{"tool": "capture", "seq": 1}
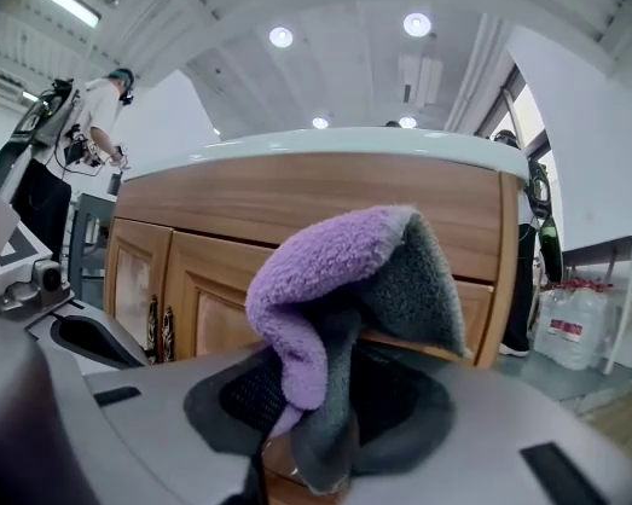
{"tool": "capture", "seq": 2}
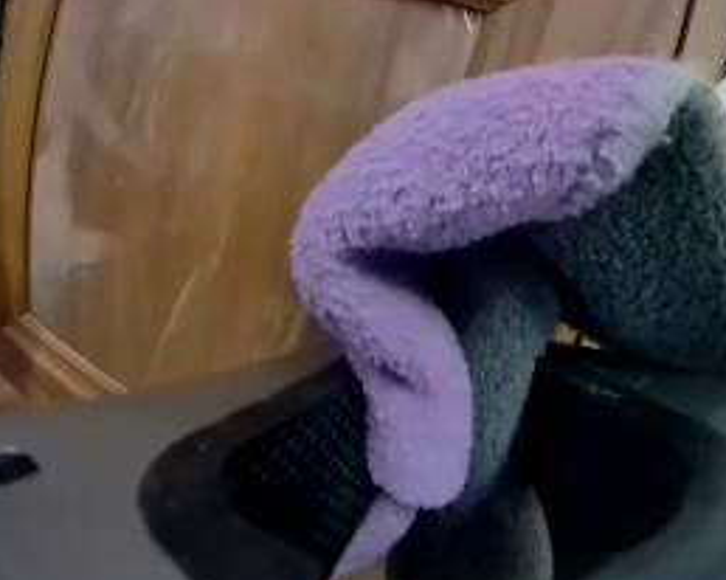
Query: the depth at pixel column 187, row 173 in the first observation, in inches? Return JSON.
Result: {"result_in": 6.6}
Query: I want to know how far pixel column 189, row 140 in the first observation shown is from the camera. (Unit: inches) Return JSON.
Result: {"result_in": 119.2}
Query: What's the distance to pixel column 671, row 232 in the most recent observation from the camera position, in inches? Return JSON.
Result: {"result_in": 2.4}
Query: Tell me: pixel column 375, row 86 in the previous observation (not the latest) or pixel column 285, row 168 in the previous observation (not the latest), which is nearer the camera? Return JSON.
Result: {"result": "pixel column 285, row 168 in the previous observation (not the latest)"}
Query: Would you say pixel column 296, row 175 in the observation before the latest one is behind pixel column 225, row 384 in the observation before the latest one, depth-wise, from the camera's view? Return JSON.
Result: {"result": true}
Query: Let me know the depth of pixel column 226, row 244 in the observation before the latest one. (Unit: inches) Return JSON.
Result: {"result_in": 5.4}
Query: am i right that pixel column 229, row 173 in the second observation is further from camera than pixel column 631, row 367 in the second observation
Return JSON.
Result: {"result": true}
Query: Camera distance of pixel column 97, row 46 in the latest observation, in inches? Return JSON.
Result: {"result_in": 5.3}
